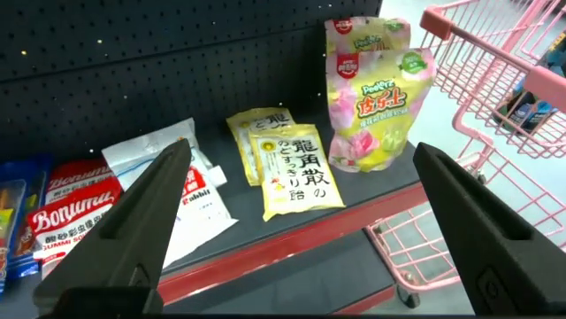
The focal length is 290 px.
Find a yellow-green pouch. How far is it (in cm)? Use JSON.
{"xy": [299, 190], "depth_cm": 46.9}
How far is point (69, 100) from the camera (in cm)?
47.2
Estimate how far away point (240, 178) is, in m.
0.51
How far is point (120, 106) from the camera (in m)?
0.51
